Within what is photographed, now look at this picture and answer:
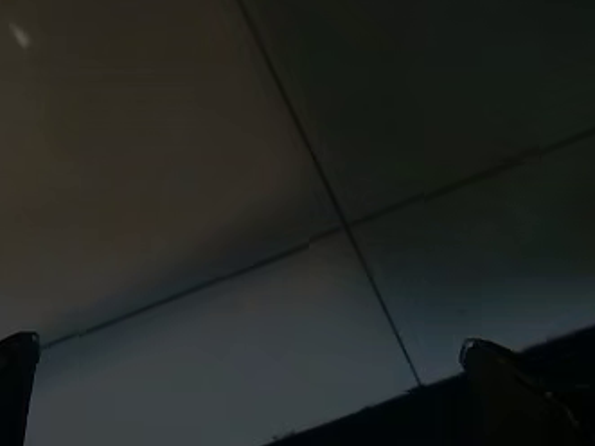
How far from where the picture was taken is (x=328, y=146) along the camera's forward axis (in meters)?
0.846

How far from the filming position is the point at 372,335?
76.3 centimetres

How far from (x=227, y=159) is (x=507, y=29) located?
14.11 inches

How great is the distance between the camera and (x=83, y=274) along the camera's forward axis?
2.609 ft

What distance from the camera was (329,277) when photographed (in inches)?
31.12

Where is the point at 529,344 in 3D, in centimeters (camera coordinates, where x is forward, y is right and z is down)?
(75.8, 22.7, 12.1)

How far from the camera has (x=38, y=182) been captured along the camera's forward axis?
83.2cm

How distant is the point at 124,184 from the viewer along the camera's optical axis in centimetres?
83.1

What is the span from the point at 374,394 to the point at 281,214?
0.218 m

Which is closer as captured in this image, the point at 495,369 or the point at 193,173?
the point at 495,369

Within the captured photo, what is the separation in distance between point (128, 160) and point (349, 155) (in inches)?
9.96

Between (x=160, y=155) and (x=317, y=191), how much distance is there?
185mm

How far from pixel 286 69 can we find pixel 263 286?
26.6 cm

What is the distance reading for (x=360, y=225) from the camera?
2.667 feet

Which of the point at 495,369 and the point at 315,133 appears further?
the point at 315,133

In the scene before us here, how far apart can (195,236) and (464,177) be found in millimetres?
303

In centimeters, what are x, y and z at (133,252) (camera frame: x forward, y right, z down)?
(80.4, -18.3, 3.3)

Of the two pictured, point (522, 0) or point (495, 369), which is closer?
point (495, 369)

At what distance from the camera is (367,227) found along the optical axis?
0.813 meters

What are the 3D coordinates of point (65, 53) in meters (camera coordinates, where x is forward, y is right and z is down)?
(0.890, -0.288, -0.212)

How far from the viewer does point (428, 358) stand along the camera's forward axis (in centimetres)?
75.2
